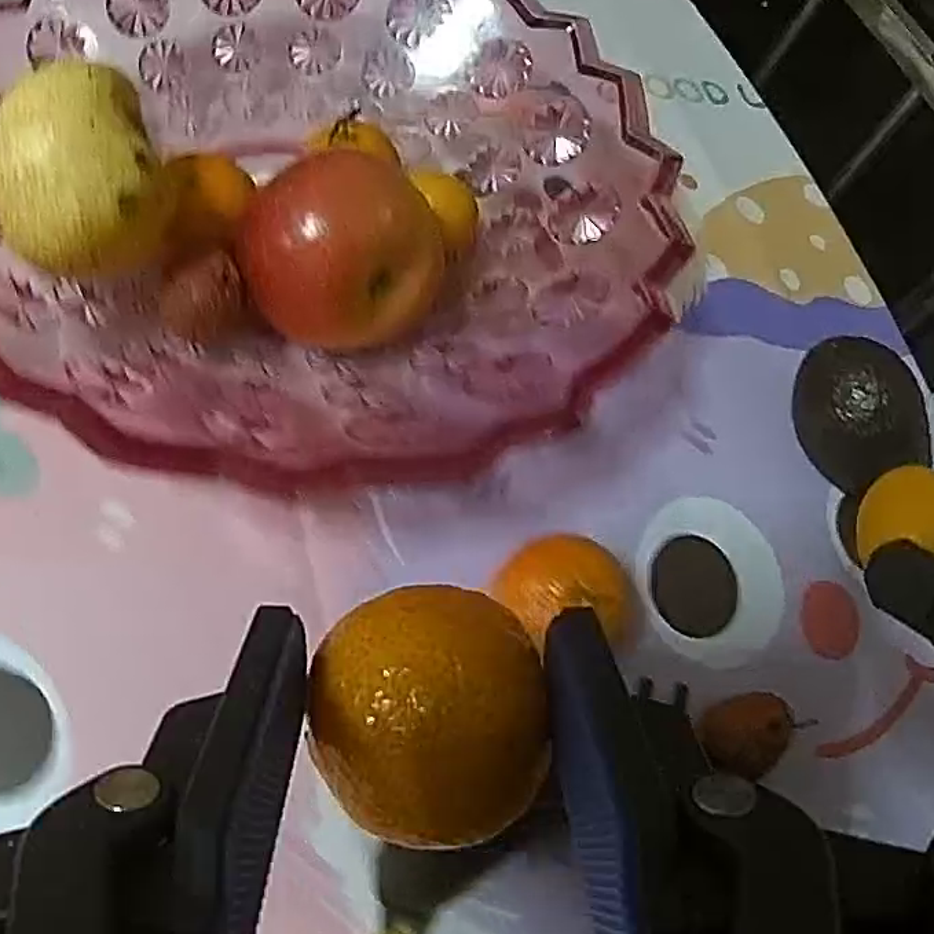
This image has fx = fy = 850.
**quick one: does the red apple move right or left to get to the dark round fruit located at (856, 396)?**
Right.

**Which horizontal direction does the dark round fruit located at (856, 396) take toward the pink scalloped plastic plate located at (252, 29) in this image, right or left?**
Left.

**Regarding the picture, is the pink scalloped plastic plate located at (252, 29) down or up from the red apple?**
Up.

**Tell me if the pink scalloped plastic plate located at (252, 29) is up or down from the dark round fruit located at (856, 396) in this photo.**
Up.

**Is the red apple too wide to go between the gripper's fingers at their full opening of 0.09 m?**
Nope.

